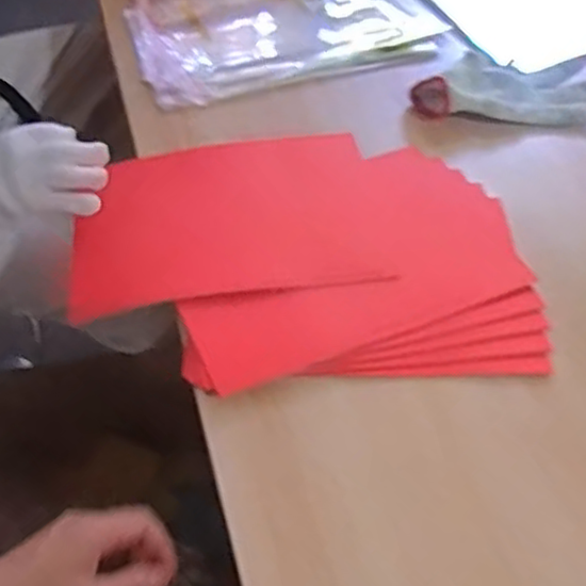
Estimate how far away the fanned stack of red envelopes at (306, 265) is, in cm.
65.0
